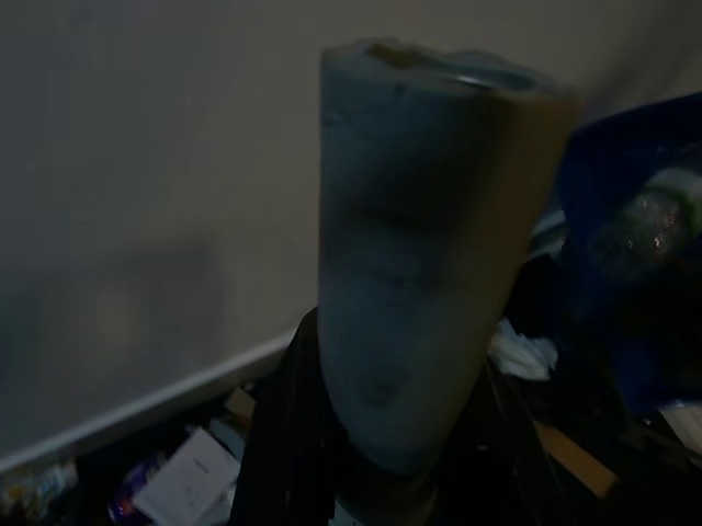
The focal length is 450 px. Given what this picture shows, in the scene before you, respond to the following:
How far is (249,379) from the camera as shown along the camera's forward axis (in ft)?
2.067

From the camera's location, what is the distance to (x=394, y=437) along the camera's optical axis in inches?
2.53

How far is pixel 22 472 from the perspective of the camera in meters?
0.589

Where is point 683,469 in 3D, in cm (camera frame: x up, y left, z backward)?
(-24.7, -39.0, -53.3)

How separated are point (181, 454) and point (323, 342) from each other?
0.615m

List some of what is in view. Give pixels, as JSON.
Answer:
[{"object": "grey tube", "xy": [422, 252]}]

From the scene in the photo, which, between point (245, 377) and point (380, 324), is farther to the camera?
point (245, 377)

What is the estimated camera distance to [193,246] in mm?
421

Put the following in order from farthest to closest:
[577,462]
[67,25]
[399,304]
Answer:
1. [577,462]
2. [67,25]
3. [399,304]

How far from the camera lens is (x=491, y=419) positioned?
66mm

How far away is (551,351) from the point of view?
61.3 centimetres

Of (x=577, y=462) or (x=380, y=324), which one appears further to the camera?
(x=577, y=462)

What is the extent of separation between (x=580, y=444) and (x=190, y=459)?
503 mm

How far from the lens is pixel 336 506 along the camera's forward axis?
0.070 m

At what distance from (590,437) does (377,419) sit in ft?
2.020

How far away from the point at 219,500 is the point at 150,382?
0.573ft

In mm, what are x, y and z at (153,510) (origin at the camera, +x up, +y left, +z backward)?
(-314, 258, -564)

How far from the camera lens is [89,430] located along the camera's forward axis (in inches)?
23.11
